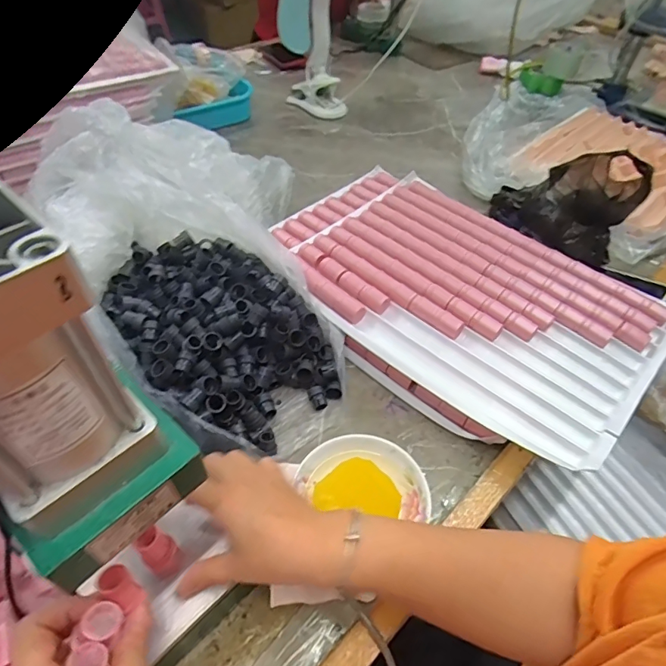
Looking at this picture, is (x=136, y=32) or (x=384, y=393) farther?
(x=136, y=32)

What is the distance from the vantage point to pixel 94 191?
57.3 cm

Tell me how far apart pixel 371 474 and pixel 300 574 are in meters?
0.153

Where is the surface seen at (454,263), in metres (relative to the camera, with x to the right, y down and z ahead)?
(0.164, -0.093, 0.624)

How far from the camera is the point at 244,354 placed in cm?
55.4

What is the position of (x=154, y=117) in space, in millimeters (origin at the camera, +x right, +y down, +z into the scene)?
(-293, -353, 776)

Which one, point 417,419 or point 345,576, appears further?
point 417,419

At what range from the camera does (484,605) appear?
32.6 cm

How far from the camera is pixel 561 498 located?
79.0 cm

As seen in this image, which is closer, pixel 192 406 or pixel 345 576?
pixel 345 576

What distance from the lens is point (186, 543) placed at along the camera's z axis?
39.4 centimetres

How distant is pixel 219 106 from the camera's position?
0.984m

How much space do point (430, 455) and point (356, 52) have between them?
119.6 centimetres

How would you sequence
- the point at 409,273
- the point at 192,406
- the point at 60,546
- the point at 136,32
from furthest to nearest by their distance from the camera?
the point at 136,32
the point at 409,273
the point at 192,406
the point at 60,546

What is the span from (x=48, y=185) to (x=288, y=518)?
0.506 m

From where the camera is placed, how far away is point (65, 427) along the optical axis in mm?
209

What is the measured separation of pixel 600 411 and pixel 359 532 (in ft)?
1.025

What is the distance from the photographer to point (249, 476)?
0.380 metres

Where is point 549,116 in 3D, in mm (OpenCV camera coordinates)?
(478, -479, 1023)

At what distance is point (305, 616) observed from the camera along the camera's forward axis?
41.2cm

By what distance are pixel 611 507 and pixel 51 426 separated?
88.2 centimetres

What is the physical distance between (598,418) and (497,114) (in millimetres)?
786

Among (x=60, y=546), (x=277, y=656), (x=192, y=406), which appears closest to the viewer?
(x=60, y=546)
